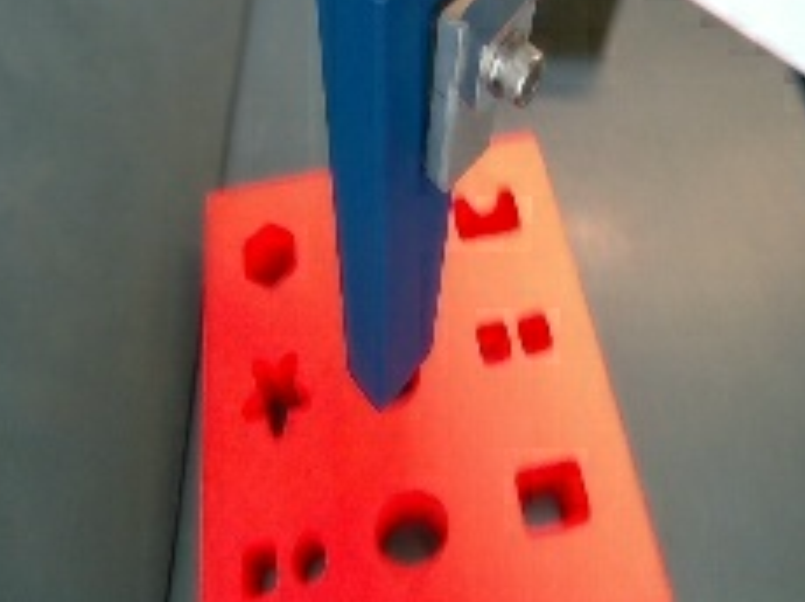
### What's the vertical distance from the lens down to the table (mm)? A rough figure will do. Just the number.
346

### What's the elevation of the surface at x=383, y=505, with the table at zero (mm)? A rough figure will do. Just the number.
49

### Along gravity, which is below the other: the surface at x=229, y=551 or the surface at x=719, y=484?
surface at x=719, y=484

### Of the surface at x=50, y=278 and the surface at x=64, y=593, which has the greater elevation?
surface at x=50, y=278

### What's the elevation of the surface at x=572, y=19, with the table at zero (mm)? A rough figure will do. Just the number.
35

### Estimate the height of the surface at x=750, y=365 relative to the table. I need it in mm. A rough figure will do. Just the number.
0

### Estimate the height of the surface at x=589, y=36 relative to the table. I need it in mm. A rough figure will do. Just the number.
19

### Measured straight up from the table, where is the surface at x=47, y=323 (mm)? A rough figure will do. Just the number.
76

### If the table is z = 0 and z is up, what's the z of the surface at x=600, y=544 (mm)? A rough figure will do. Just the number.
49

